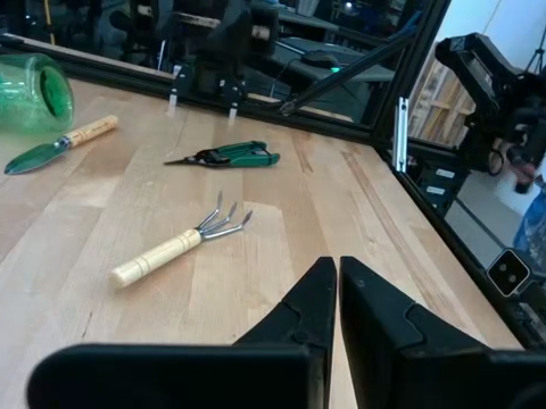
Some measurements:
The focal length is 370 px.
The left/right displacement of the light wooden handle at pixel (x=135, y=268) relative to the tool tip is 138mm to the left.
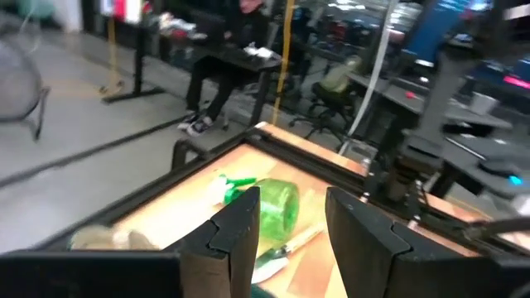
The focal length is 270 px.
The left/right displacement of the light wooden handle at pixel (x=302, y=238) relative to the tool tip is 45mm to the right.
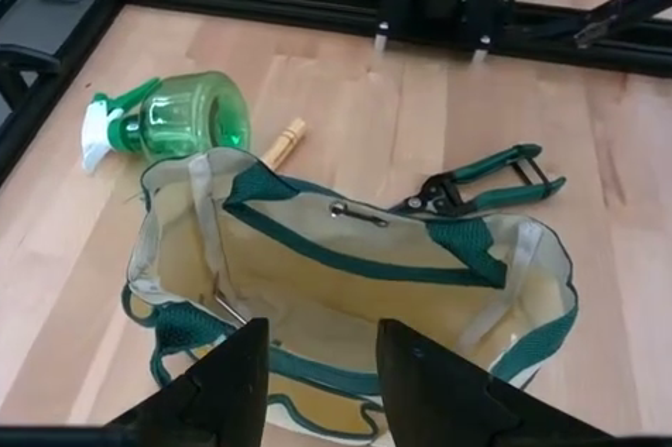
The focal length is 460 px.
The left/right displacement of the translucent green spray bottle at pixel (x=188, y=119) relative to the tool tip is 80mm to the left.
